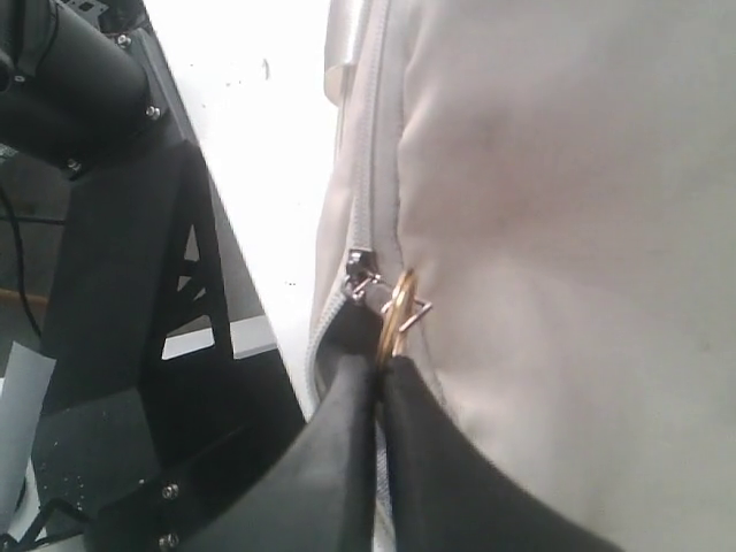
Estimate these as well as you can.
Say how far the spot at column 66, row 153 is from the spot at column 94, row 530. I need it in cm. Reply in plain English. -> I'd say 24.7 centimeters.
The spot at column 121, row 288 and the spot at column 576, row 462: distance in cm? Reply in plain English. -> Straight line: 34.8 centimeters.
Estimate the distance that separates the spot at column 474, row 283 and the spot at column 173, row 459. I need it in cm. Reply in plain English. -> 32.9 centimeters or so.
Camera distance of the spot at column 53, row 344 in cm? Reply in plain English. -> Somewhere near 46.5 centimeters.
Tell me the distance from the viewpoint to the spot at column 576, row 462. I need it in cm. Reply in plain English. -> Maybe 23.7 centimeters.
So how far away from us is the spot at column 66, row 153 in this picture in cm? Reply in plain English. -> I'd say 40.2 centimeters.
